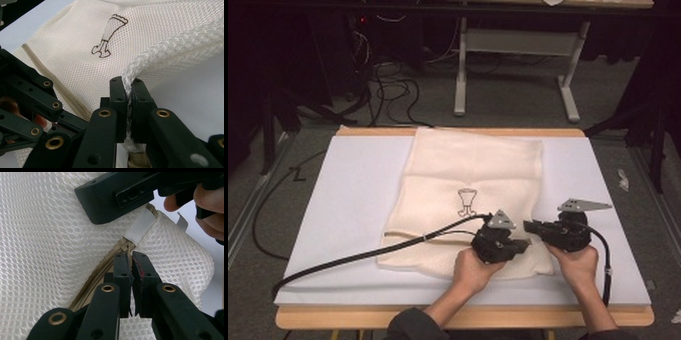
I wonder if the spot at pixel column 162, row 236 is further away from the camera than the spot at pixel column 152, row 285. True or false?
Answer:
true
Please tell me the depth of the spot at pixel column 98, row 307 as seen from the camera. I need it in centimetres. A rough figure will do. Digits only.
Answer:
6
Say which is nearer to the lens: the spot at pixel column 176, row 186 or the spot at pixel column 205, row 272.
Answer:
spot at pixel column 176, row 186
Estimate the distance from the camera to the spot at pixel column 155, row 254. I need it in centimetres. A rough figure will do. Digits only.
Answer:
14
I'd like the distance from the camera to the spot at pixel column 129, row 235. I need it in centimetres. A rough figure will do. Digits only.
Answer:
14
